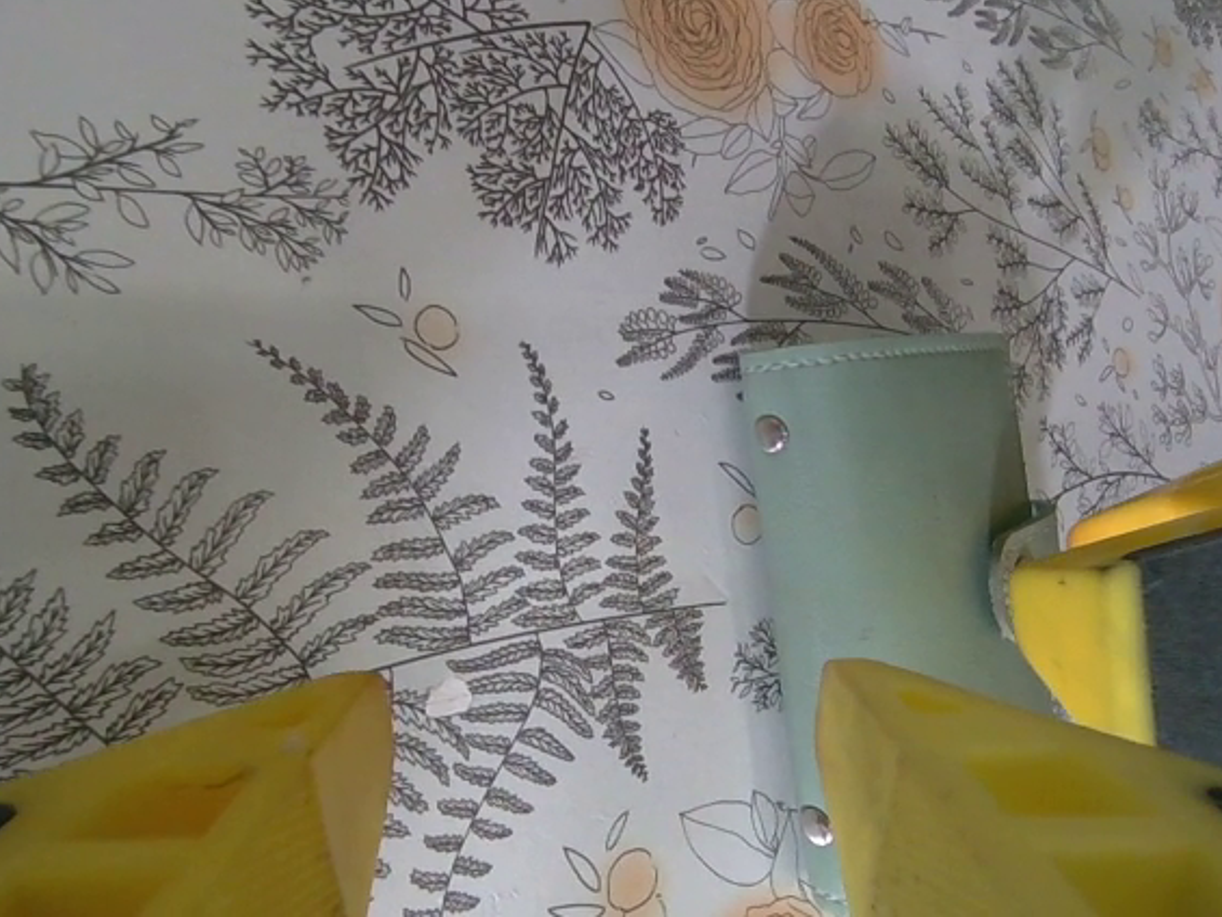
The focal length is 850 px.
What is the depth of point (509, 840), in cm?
13.3
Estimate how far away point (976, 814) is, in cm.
6.1
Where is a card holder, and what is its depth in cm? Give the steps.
Pixel: (887, 457)
Endpoints: (772, 583), (988, 554)
Apparent size = sqrt((988 - 772)**2 + (583 - 554)**2) = 218 px
True size ~ 4.4 cm
Distance from the camera = focal length * true size / apparent size = 850 * 4.4 / 218 = 17.2 cm
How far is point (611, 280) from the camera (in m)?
0.15
